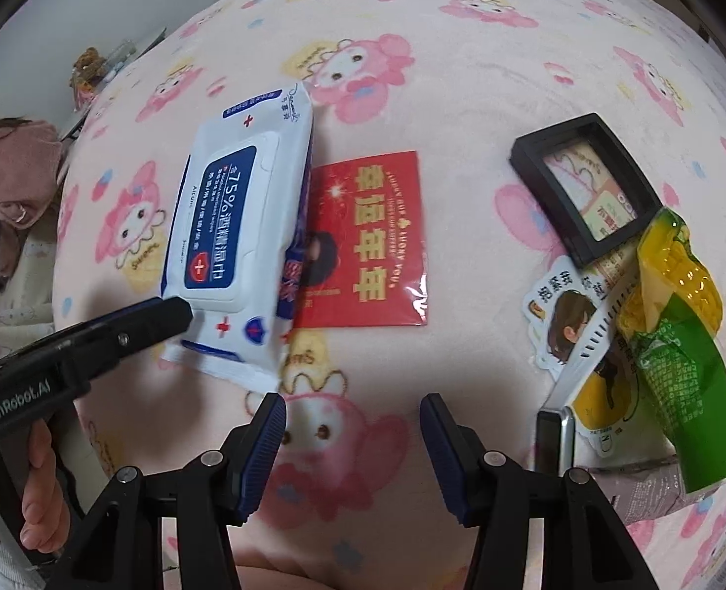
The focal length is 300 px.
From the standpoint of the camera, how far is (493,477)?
64 millimetres

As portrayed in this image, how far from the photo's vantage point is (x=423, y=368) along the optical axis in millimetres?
123

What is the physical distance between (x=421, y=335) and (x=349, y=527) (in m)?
0.096

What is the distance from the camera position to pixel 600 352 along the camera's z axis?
107mm

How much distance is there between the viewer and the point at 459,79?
144 mm

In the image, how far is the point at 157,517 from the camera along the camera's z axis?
0.053 meters

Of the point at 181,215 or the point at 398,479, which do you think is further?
the point at 181,215

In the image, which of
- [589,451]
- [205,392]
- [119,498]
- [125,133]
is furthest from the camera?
[125,133]

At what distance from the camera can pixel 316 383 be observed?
129mm

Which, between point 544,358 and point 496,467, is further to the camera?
point 544,358

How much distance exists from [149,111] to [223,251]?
236mm

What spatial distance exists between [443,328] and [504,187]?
0.077m

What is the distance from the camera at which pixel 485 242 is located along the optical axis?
129mm

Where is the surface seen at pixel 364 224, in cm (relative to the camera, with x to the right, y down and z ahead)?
(0.1, -3.3, 13.9)

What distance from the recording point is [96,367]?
0.076 metres

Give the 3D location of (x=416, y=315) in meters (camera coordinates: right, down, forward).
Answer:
(0.022, 0.009, 0.128)

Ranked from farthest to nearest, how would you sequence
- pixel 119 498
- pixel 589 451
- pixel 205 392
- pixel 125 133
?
pixel 125 133, pixel 205 392, pixel 589 451, pixel 119 498

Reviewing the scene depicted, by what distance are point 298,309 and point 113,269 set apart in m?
0.158

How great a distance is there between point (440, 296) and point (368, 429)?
2.54 inches

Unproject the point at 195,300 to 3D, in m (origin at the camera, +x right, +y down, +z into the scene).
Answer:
(-0.083, 0.001, 0.135)

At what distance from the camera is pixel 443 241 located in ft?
0.432

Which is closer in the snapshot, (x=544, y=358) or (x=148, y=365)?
(x=544, y=358)

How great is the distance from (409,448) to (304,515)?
62 millimetres
